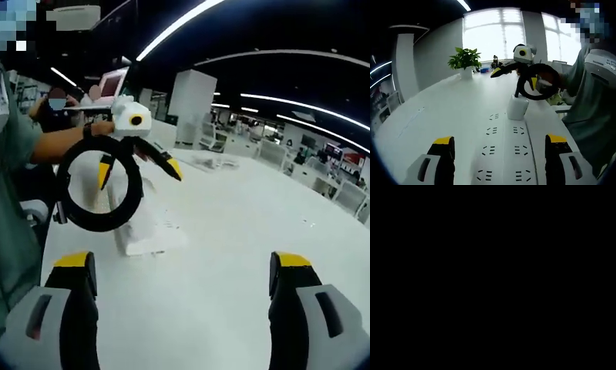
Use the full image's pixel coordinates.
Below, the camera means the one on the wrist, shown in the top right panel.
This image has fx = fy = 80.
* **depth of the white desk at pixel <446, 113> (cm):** 27
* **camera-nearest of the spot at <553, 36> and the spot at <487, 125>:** spot at <487, 125>
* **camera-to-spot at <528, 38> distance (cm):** 184
